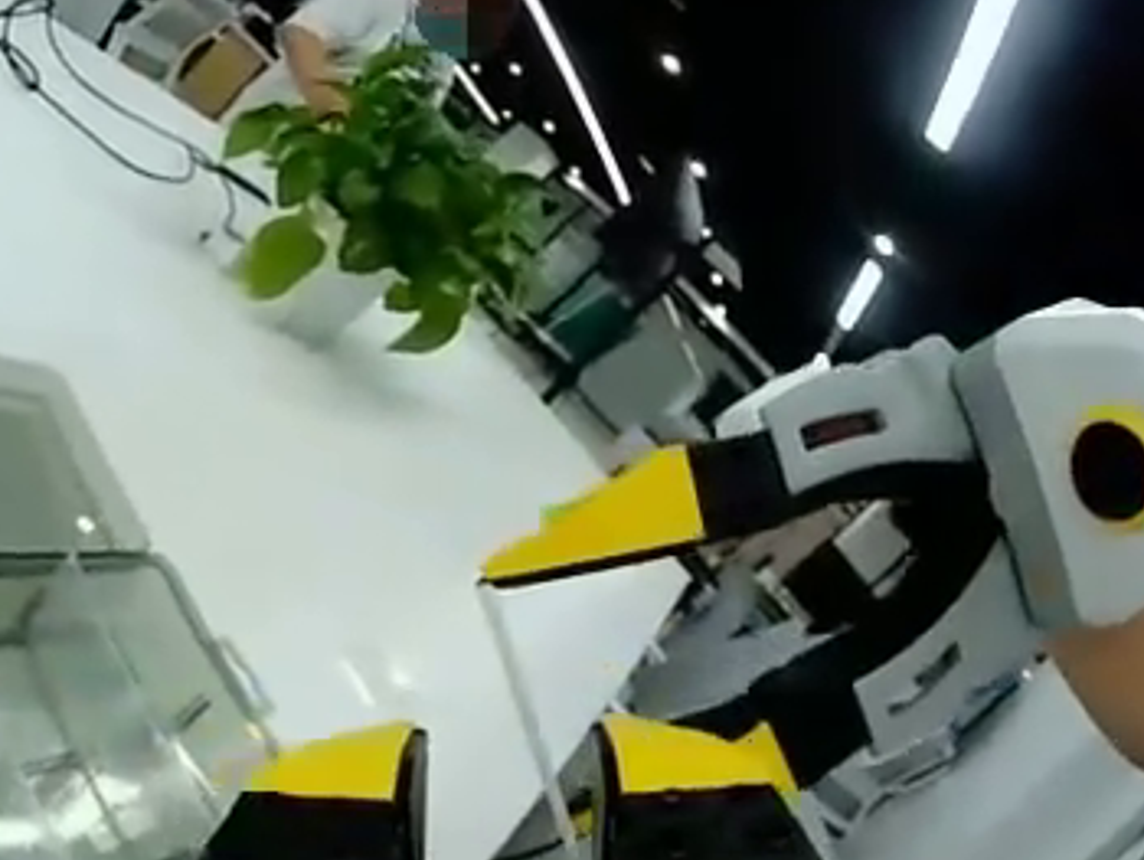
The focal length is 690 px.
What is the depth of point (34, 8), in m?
0.685
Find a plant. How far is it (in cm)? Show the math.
Location: (380, 178)
Opposite edges: (244, 275), (489, 164)
Apparent span = √((489 - 244)² + (275 - 164)²) = 269 px
True span ≈ 25.8 cm
Depth = focal length · true span / apparent span = 690 · 25.8 / 269 = 66.2 cm
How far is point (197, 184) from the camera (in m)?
0.789
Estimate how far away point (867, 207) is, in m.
3.748
